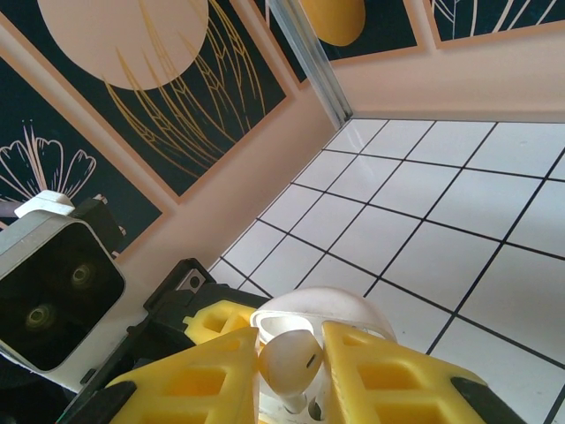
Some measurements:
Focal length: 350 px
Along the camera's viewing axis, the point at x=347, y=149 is 0.675 m out.
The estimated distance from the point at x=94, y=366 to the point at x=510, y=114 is 0.603 m.
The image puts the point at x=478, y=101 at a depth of 0.558 m.
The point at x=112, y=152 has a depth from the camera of 0.583 m.
